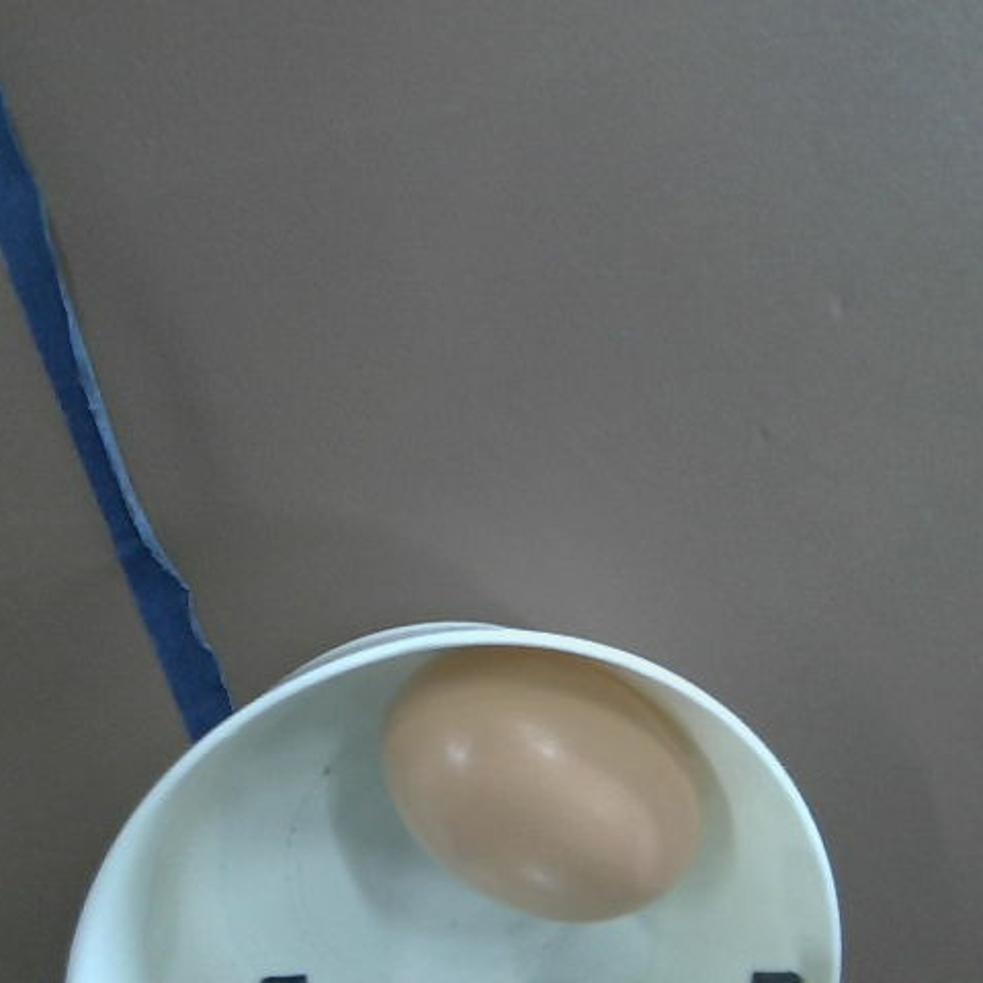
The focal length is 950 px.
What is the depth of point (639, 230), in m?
0.181
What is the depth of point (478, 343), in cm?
17.9
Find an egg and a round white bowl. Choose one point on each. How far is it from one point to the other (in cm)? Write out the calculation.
Egg: at (541, 779), depth ≈ 15.5 cm
Round white bowl: at (746, 818), depth ≈ 17.3 cm
Difference across the image ≈ 4.1 cm
Depth difference = 17.3 - 15.5 = 1.8 cm
Total distance = √(difference across the image² + depth difference²) = √(4.1² + 1.8²) = 4.5 cm
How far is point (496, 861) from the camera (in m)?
0.157
